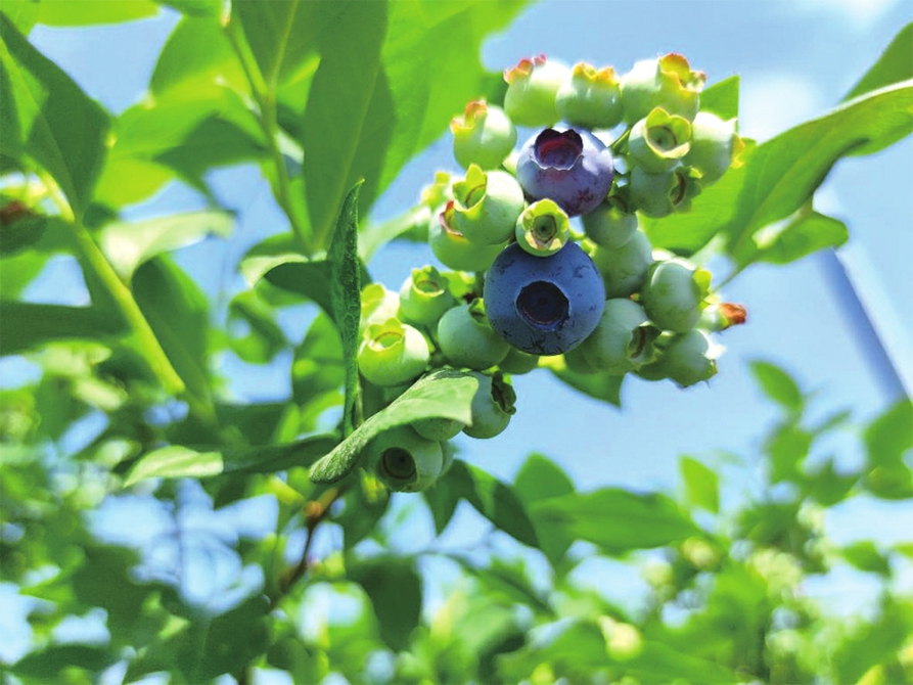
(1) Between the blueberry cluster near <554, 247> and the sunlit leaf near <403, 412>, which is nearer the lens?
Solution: the sunlit leaf
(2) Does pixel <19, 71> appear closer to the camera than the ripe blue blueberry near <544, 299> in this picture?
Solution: no
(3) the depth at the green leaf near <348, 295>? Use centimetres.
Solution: 17.9 cm
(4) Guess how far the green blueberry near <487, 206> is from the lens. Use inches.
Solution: 7.4 in
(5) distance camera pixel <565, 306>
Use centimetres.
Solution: 18.7 cm
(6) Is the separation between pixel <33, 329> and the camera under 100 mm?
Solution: no
